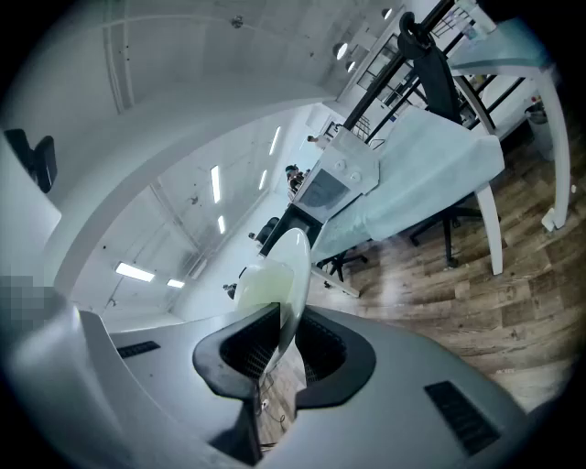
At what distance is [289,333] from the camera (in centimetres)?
9.0

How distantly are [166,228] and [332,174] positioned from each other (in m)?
4.200

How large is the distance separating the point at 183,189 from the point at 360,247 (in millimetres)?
4074

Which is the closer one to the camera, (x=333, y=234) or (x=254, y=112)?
(x=333, y=234)

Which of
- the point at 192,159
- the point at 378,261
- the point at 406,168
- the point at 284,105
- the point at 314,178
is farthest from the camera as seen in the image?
the point at 192,159

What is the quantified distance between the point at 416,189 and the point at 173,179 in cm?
396.2

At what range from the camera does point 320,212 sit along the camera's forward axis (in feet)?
2.641

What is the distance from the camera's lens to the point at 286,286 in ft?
0.353

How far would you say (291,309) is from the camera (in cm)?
9.7

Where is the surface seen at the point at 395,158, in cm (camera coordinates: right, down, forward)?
(42.2, -31.1, 44.6)

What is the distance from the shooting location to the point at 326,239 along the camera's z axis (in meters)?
0.697

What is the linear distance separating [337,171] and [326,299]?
157.4 cm

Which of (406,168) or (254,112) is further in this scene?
(254,112)

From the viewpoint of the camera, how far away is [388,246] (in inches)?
46.71

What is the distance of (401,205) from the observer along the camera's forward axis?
349mm

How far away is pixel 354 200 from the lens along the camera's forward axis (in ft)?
2.068

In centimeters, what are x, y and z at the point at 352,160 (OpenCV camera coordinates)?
(22.2, -27.3, 45.0)
